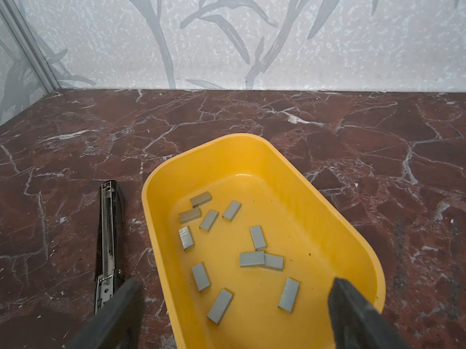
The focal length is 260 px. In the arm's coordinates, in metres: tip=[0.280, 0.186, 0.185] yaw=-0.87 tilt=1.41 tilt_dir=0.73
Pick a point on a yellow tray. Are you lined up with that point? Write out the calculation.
Yellow tray: pixel (153, 228)
Spot straight below the gripper: below the image
Error right in the image ~ -0.095 m
Error up in the image ~ 0.115 m
Image right, in the arm's axes = (cos(yaw), sin(yaw)) = (cos(-0.87), sin(-0.87)) = (0.645, -0.764)
Image up, in the arm's axes = (-sin(yaw), cos(yaw)) = (0.764, 0.645)
Move = error right * image right + error up * image up = -0.095 * (0.645, -0.764) + 0.115 * (0.764, 0.645) = (0.027, 0.147) m
New position = tip + move = (0.280, 0.186) + (0.027, 0.147) = (0.307, 0.333) m
Length of the move = sqrt(0.027**2 + 0.147**2) = 0.149 m
Lined up (within 0.02 m)? 0.149 >= 0.02, so no
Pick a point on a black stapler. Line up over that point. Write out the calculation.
Black stapler: pixel (110, 232)
Spot straight below the gripper: below the image
Error right in the image ~ -0.171 m
Error up in the image ~ 0.148 m
Image right, in the arm's axes = (cos(yaw), sin(yaw)) = (cos(-0.87), sin(-0.87)) = (0.645, -0.764)
Image up, in the arm's axes = (-sin(yaw), cos(yaw)) = (0.764, 0.645)
Move = error right * image right + error up * image up = -0.171 * (0.645, -0.764) + 0.148 * (0.764, 0.645) = (0.003, 0.226) m
New position = tip + move = (0.280, 0.186) + (0.003, 0.226) = (0.283, 0.412) m
Length of the move = sqrt(0.003**2 + 0.226**2) = 0.226 m
Already lined up (within 0.02 m)? 0.226 >= 0.02, so no
